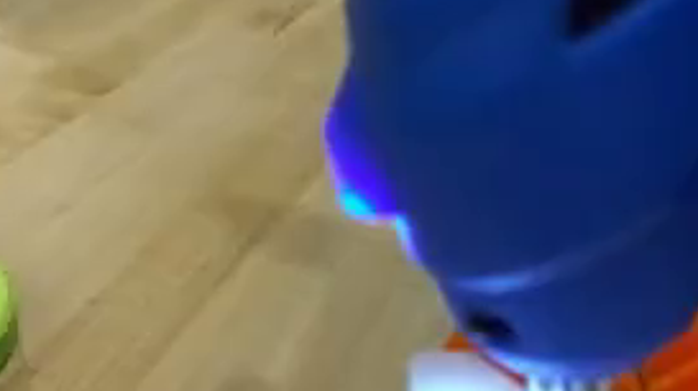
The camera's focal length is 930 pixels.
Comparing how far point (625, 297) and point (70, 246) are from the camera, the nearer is point (625, 297).
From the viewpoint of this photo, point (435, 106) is 122 mm away.
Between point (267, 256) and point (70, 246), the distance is 91 mm.
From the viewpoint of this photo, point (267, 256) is 449 mm away.
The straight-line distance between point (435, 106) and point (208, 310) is 306 mm.
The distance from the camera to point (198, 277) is 430 mm.
